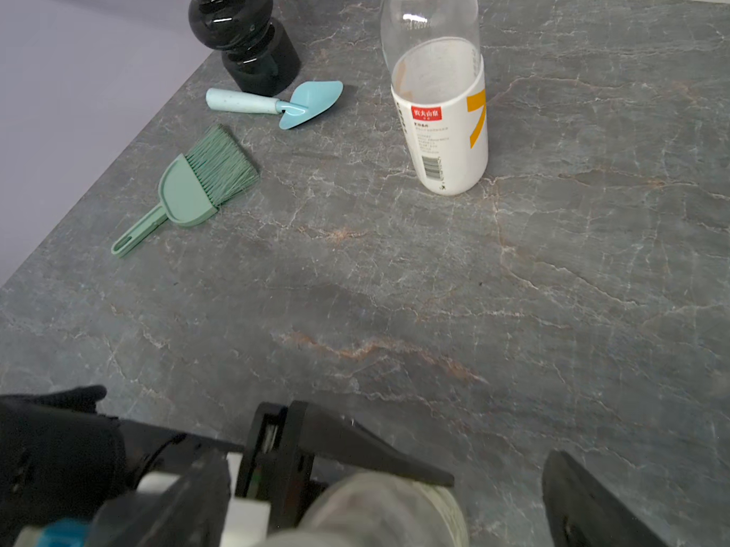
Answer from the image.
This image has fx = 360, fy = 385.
**Question:** How far forward of the tool tip is the bottle seen at (428, 5), along the tool axis? Measure in centimetres. No need to be exact. Don't use digits.
**Answer:** Nineteen centimetres.

**Question:** Where is the bottle seen at (428, 5) vertically relative to where my hand is pointing, in the wrist camera image? Measure in centimetres. No need to be exact. Don't use digits.
**Answer:** Twelve centimetres up.

